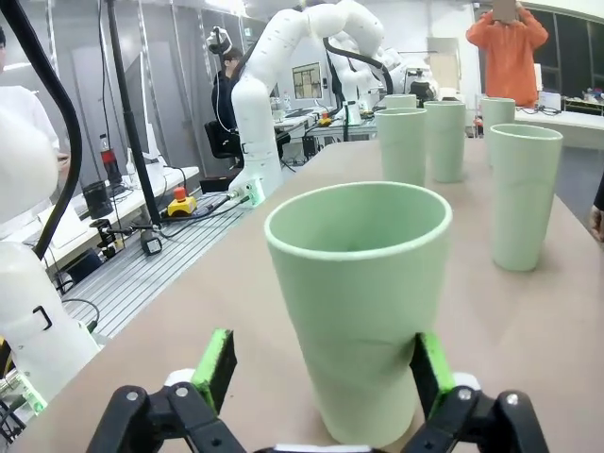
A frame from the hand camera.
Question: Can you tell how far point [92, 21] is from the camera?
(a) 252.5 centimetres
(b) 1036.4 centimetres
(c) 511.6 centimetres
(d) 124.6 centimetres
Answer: a

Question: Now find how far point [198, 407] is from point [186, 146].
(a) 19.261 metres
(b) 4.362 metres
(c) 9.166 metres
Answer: b

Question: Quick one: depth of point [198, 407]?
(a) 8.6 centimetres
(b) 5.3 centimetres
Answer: a

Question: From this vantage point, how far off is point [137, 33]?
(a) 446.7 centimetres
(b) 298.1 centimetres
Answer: b

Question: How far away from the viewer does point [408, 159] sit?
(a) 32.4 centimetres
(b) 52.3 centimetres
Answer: b

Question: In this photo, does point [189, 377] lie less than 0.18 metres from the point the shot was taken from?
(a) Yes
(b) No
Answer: a

